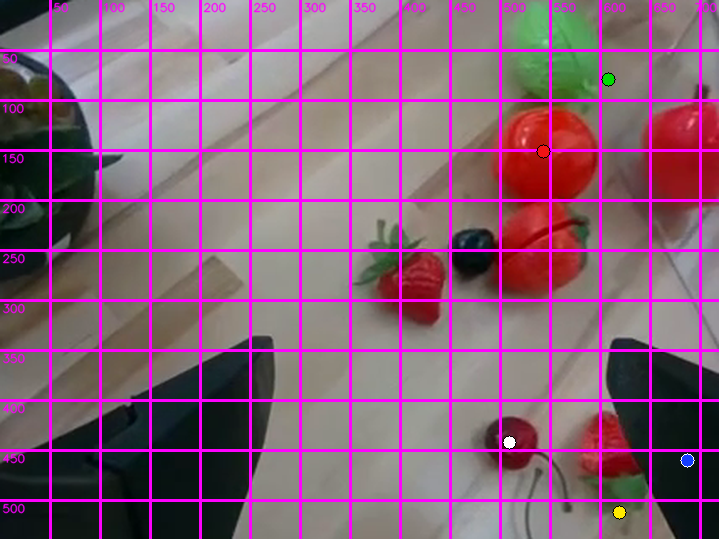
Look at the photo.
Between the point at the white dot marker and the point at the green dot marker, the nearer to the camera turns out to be the point at the white dot marker.
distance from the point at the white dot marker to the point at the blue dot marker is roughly 0.159 m
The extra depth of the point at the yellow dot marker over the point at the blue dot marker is 0.161 m.
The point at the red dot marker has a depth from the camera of 0.268 m.
